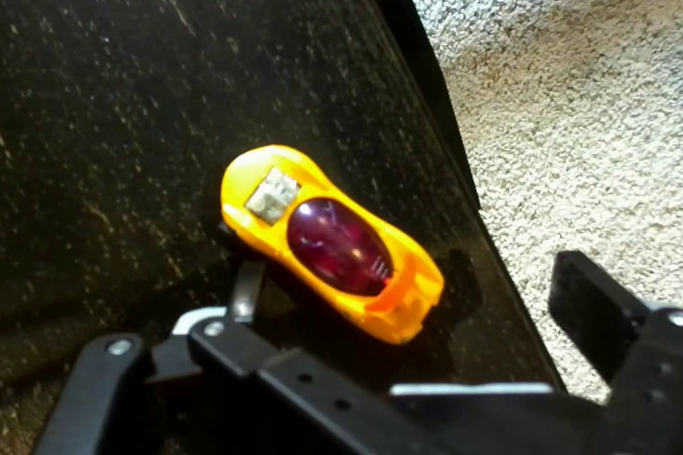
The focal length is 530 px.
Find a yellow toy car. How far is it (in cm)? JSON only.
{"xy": [331, 244], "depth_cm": 14.7}
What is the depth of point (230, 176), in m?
0.154
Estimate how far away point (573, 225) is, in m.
0.688
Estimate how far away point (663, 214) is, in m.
0.726
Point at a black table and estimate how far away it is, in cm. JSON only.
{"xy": [62, 126], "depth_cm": 15.2}
